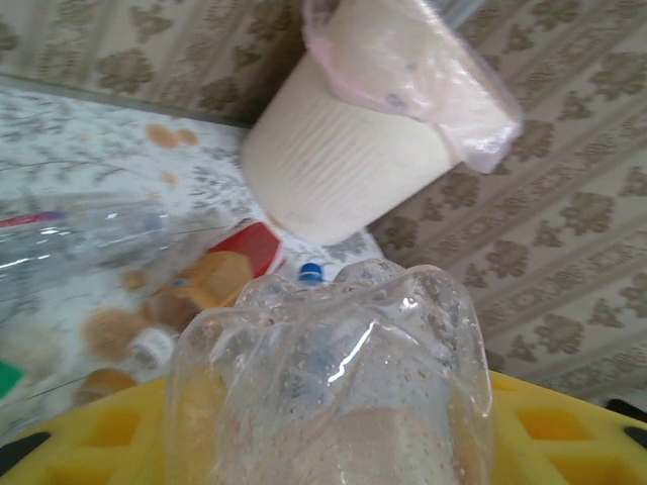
Operator: Which is at less depth: the surface at (201, 43) or the surface at (548, 244)?
Robot: the surface at (201, 43)
Operator: Between the surface at (595, 60) and the surface at (292, 59), what's the distance? No need to be exact.
Robot: about 439mm
Operator: Okay, how far behind the surface at (113, 346) does the surface at (446, 235) sit? No need to be exact.
Robot: about 395mm
Operator: I'm wondering how far the surface at (548, 244) is from the surface at (201, 43). No need to be exact.
Robot: about 577mm
Operator: Depth to the surface at (292, 59), please. No need to be exact.
Robot: about 599mm
Operator: What is the distance between the camera and the surface at (453, 163)? No need to be exact.
Robot: about 483mm
Operator: What is the distance between the surface at (453, 163) and the surface at (113, 346), measured point to point? No need to be exact.
Robot: about 411mm
